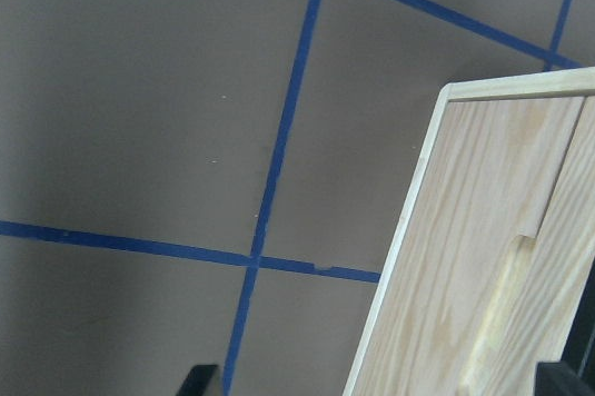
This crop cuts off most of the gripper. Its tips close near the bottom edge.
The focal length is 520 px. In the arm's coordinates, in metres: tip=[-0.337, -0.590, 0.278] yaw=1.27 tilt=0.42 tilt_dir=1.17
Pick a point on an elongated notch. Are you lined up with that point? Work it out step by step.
Elongated notch: at (512, 273)
Where the gripper would land: (216, 224)
Gap right in the picture ≈ 0.160 m
Gap up in the picture ≈ -0.020 m
Picture right, in the arm's axes = (cos(yaw), sin(yaw)) = (cos(1.27), sin(1.27)) = (0.296, 0.955)
Picture up, in the arm's axes = (-sin(yaw), cos(yaw)) = (-0.955, 0.296)
Move = gap right * picture right + gap up * picture up = 0.160 * (0.296, 0.955) + (-0.020) * (-0.955, 0.296) = (0.066, 0.147) m
Goal = tip + move = (-0.337, -0.590) + (0.066, 0.147) = (-0.271, -0.443) m
Length of the move = sqrt(0.066^2 + 0.147^2) = 0.161 m
Lined up (within 0.02 m)? 0.161 >= 0.02, so no
